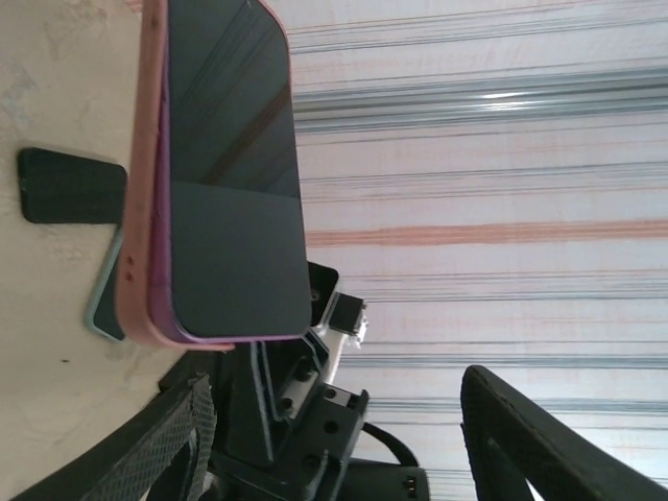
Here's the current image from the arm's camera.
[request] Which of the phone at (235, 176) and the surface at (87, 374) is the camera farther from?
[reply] surface at (87, 374)
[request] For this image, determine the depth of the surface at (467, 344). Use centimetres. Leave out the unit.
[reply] 71.3
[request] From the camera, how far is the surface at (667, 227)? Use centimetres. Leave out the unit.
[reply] 70.3
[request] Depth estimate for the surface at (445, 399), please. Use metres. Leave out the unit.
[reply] 0.703
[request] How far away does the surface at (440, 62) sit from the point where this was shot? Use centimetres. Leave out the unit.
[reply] 67.7
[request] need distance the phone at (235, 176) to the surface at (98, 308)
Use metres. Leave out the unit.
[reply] 0.416
